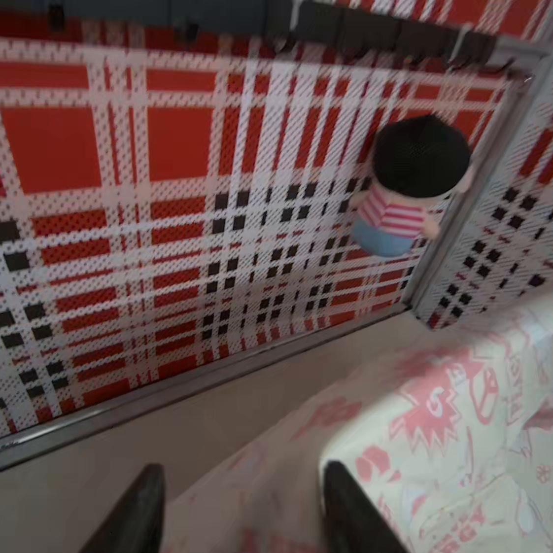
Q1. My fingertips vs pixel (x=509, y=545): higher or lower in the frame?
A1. higher

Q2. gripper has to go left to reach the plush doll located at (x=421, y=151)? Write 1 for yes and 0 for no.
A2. 0

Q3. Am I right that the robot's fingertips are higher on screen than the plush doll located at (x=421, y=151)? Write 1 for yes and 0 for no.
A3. 0

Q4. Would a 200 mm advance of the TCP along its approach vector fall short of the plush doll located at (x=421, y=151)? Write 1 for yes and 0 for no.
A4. 1

